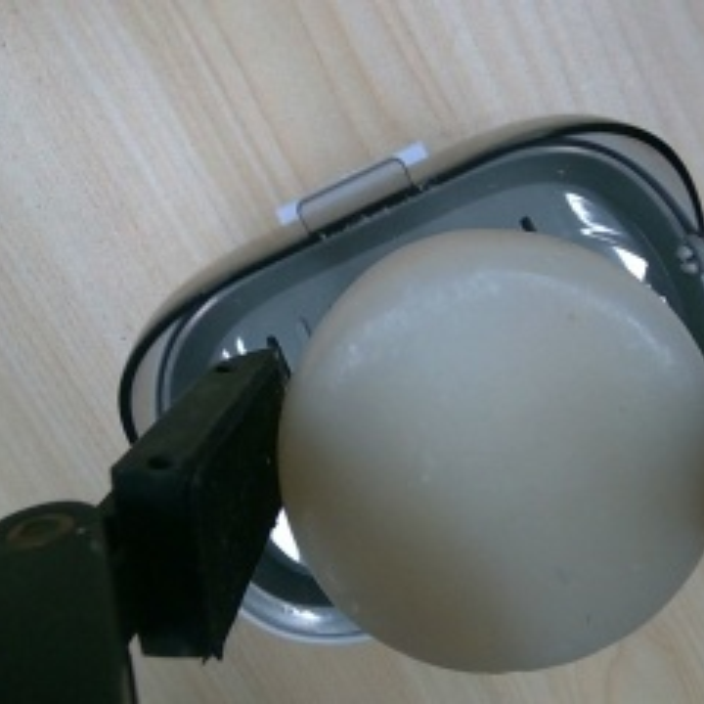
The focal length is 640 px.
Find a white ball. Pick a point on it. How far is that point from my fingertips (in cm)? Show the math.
Where the fingertips would meet: at (492, 388), depth ≈ 11.2 cm
White ball: at (506, 447), depth ≈ 7.6 cm
Ahead = object depth − fingertip depth = 7.6 − 11.2 = -3.6 cm
Right of the fingertips ≈ -0.1 cm
Down from the fingertips ≈ 0.5 cm
Straight-line distance = √(ahead² + right² + down²) = √((-3.6)² + (-0.1)² + 0.5²) = 3.6 cm
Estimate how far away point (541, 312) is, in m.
0.075
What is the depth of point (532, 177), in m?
0.140
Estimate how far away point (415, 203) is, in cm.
14.0
